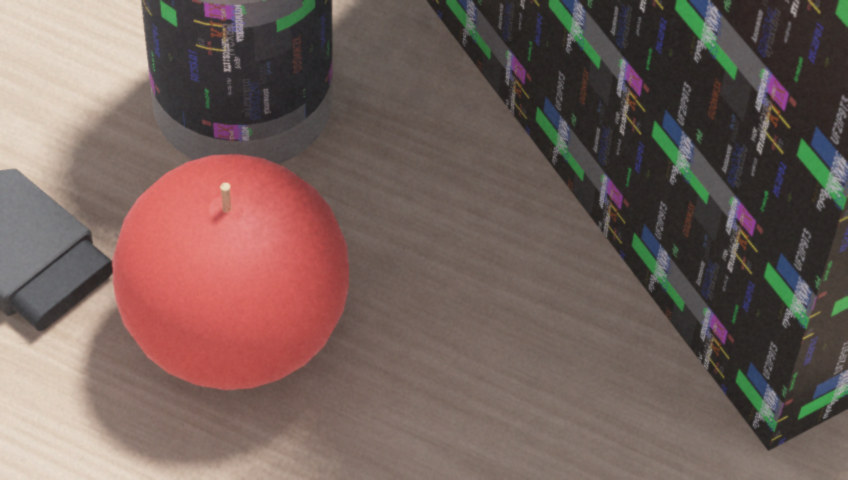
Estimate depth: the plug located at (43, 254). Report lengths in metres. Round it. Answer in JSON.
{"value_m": 0.66}
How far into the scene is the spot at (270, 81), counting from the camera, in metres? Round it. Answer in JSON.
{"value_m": 0.66}
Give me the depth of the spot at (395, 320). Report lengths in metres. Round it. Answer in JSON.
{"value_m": 0.66}
